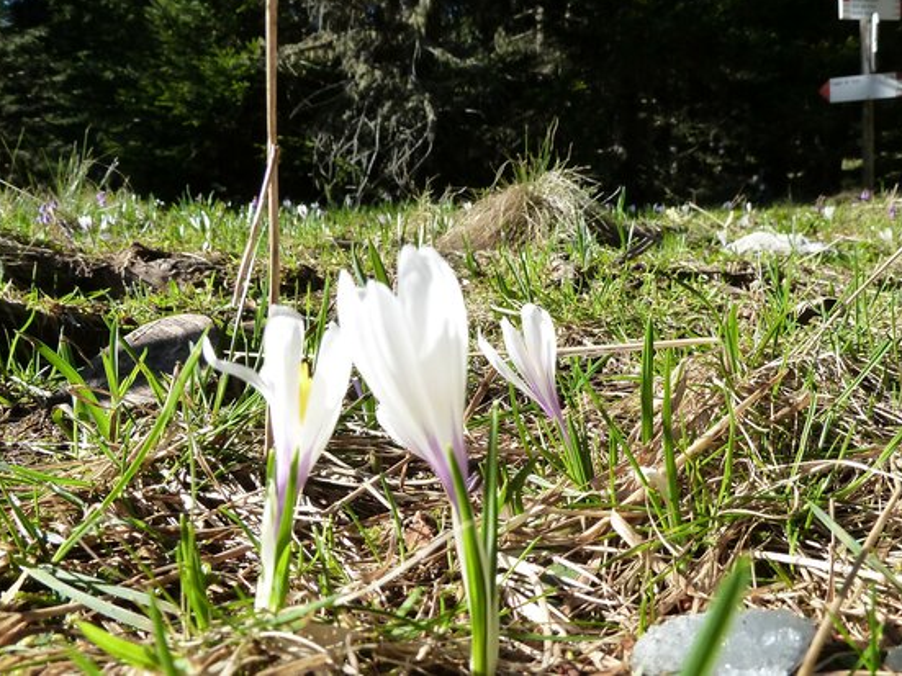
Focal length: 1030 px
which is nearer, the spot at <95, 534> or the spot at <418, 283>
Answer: The spot at <418, 283>
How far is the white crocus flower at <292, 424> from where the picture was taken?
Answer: 239 mm
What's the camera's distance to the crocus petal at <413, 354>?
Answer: 225 mm
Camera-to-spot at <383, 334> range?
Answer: 220 mm
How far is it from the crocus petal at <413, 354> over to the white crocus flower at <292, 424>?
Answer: 36 mm
